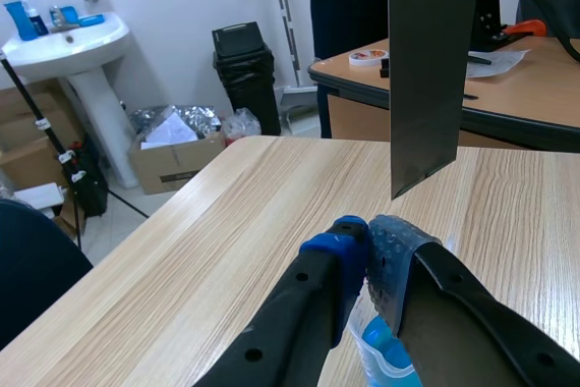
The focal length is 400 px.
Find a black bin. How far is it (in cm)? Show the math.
Position in the image: (242, 61)
Opposite edges: (222, 83), (273, 78)
Size in the image = √((273 − 222)² + (83 − 78)²) = 51 px
True size ≈ 28.1 cm
Depth = focal length × true size ÷ size in the image = 400 × 28.1 ÷ 51 = 220.4 cm
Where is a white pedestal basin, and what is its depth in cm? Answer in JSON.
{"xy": [71, 54], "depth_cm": 180.2}
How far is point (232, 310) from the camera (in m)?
0.386
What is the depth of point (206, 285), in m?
0.417
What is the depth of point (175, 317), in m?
0.388
